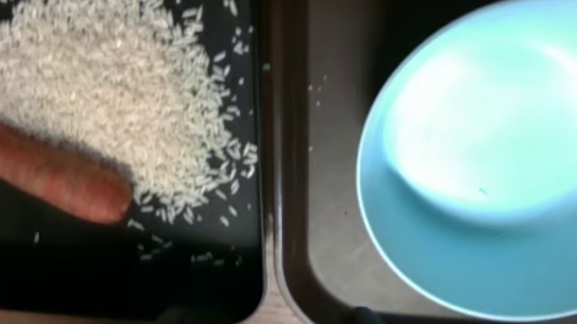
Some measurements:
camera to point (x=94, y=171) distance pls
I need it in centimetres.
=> 22.0 centimetres
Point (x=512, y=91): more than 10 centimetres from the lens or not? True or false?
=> true
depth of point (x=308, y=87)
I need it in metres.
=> 0.213 metres
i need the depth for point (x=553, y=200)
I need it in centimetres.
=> 21.4 centimetres
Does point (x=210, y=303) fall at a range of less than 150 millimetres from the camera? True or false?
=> false
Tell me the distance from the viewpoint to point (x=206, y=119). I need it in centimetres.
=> 22.4 centimetres
